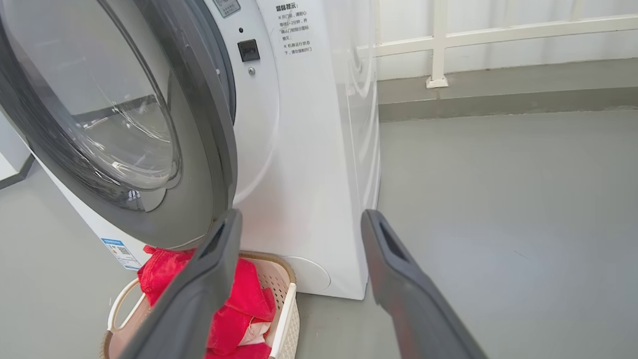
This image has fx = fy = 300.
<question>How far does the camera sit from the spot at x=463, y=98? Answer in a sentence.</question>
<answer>By my estimate, the spot at x=463, y=98 is 110.3 cm from the camera.</answer>
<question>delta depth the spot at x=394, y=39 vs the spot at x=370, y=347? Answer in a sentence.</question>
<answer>The front-to-back separation from the spot at x=370, y=347 back to the spot at x=394, y=39 is 70.6 cm.</answer>
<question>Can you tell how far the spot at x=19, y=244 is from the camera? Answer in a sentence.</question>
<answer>By my estimate, the spot at x=19, y=244 is 95.8 cm from the camera.</answer>
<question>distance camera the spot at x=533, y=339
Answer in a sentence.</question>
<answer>Seen from the camera, the spot at x=533, y=339 lies at a depth of 48.7 cm.</answer>
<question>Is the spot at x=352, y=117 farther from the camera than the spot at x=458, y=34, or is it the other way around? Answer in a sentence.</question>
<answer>Of the spot at x=352, y=117 and the spot at x=458, y=34, the one sitting further away is the spot at x=458, y=34.</answer>
